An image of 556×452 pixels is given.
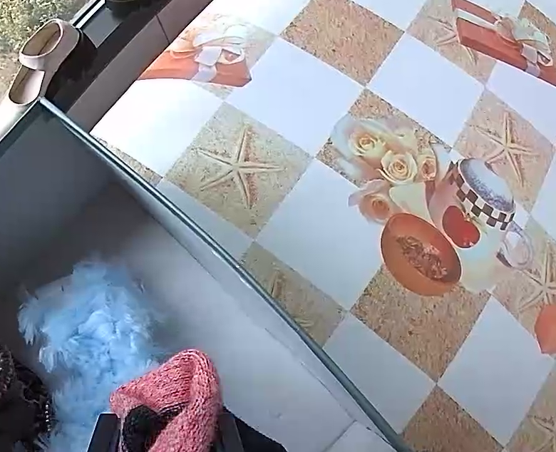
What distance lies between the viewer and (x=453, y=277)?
0.796 feet

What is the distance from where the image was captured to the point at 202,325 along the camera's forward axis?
0.752ft

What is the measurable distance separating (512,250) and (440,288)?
59 millimetres

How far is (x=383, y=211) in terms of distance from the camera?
0.252 meters

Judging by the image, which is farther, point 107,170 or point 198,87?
point 198,87

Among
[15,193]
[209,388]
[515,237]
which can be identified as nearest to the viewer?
[209,388]

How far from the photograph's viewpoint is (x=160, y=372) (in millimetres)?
116

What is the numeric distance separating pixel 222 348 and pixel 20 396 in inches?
4.41

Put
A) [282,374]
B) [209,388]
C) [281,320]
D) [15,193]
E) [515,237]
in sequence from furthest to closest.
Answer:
[515,237] > [282,374] > [15,193] > [281,320] > [209,388]

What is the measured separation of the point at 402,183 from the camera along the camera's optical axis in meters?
0.257

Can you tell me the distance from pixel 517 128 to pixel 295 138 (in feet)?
0.519

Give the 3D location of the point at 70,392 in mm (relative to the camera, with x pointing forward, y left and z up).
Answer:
(166, 89, -72)

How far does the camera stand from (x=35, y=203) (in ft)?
0.660

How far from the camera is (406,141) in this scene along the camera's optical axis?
0.867 ft

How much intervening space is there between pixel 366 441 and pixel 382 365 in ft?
0.186

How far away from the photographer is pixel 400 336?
0.233 meters

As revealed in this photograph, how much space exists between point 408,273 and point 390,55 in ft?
0.479

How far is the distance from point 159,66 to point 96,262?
5.73 inches

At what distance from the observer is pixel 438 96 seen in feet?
0.896

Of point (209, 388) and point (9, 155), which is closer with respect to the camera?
point (209, 388)

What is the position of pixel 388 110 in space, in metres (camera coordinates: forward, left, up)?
(0.269, -0.072, 0.074)

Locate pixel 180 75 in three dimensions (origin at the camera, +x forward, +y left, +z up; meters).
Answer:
(0.275, 0.058, 0.101)

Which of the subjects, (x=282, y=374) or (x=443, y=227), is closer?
(x=282, y=374)
